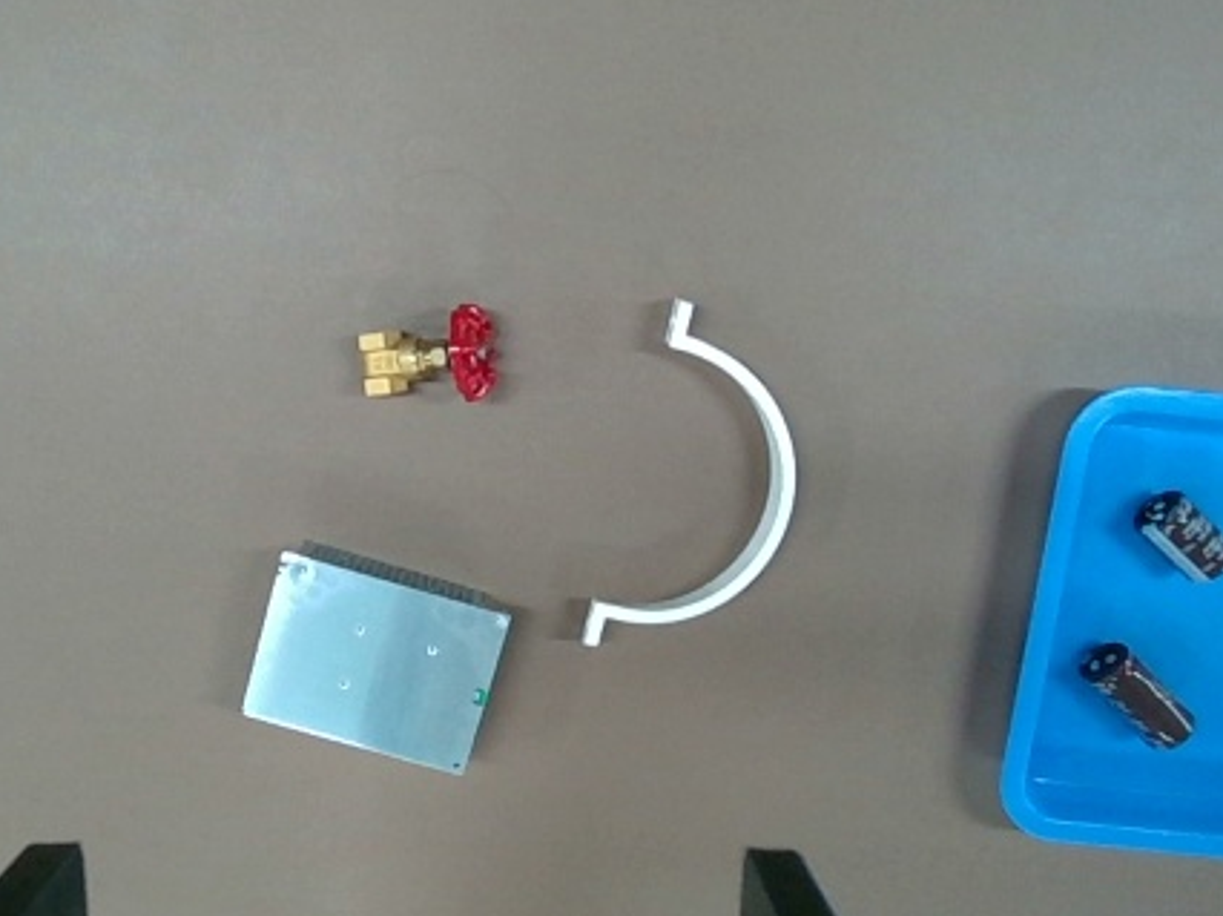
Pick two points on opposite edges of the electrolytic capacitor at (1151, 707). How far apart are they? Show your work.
Actual size: about 7.2 cm
Edge pixels: (1093, 649), (1184, 741)
Size in the image = sqrt((1184 - 1093)^2 + (741 - 649)^2) = 129 px
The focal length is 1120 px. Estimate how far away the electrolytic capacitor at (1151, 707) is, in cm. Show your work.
Distance from the camera = focal length * actual size / size in the image = 1120 * 7.2 / 129 = 62.5 cm
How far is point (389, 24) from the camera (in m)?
0.597
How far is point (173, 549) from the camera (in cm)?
64.6
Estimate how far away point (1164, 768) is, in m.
0.655
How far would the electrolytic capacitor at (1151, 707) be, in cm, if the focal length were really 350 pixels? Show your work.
Distance from the camera = focal length * actual size / size in the image = 350 * 7.2 / 129 = 19.5 cm
